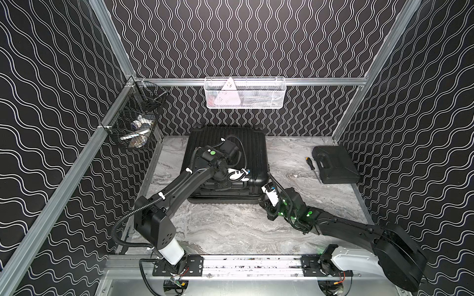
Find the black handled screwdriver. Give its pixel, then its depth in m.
(309, 161), 1.082 m
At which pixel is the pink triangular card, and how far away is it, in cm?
(228, 95), 88.5 cm
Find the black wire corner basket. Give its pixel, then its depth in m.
(131, 123), 0.856 m
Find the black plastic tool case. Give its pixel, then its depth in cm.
(335, 164), 102.0 cm
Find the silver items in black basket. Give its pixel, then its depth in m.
(140, 127), 0.872 m
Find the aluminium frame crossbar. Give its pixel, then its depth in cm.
(139, 81), 92.8 cm
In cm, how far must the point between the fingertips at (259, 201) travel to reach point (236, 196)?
10.6
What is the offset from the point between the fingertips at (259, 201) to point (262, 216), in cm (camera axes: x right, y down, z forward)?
2.3, 9.0, 5.9
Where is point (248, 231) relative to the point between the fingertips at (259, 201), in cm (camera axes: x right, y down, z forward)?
-4.6, 14.0, 1.5
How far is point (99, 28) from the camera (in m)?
0.738
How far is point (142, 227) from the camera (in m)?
0.465
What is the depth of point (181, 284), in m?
0.729
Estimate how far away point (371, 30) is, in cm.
79.4
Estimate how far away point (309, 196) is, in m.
0.961
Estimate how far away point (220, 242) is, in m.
0.819
